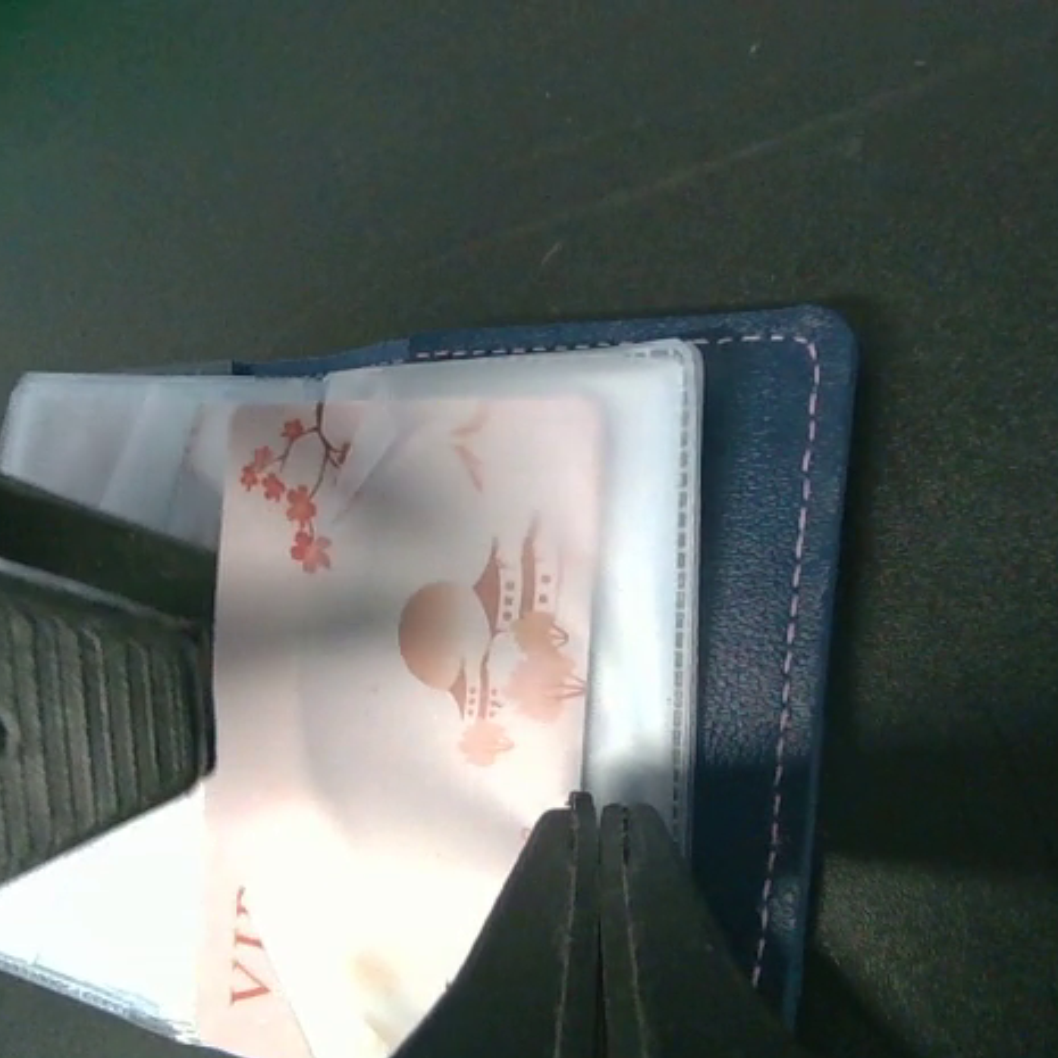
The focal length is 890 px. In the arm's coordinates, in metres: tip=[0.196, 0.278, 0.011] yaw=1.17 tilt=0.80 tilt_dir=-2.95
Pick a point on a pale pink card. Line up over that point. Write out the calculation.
Pale pink card: pixel (408, 556)
Where the gripper would land: (599, 858)
Offset right in the image ≈ -0.023 m
Offset up in the image ≈ 0.035 m
Image right, in the arm's axes = (cos(yaw), sin(yaw)) = (cos(1.17), sin(1.17)) = (0.390, 0.921)
Image up, in the arm's axes = (-sin(yaw), cos(yaw)) = (-0.921, 0.390)
Move = offset right × image right + offset up × image up = -0.023 × (0.390, 0.921) + 0.035 × (-0.921, 0.390) = (-0.041, -0.008) m
Target = tip + move = (0.196, 0.278) + (-0.041, -0.008) = (0.155, 0.270) m
Distance to move = √((-0.041)² + (-0.008)²) = 0.042 m
Already lined up (within 0.02 m)? 0.042 ≥ 0.02, so no
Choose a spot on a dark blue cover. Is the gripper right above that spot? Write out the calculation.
Dark blue cover: pixel (777, 365)
Where the gripper would land: (599, 858)
Offset right in the image ≈ 0.021 m
Offset up in the image ≈ 0.052 m
Image right, in the arm's axes = (cos(yaw), sin(yaw)) = (cos(1.17), sin(1.17)) = (0.390, 0.921)
Image up, in the arm's axes = (-sin(yaw), cos(yaw)) = (-0.921, 0.390)
Move = offset right × image right + offset up × image up = 0.021 × (0.390, 0.921) + 0.052 × (-0.921, 0.390) = (-0.040, 0.040) m
Target = tip + move = (0.196, 0.278) + (-0.040, 0.040) = (0.156, 0.318) m
Distance to move = √((-0.040)² + 0.040²) = 0.057 m
Lined up (within 0.02 m)? 0.057 ≥ 0.02, so no
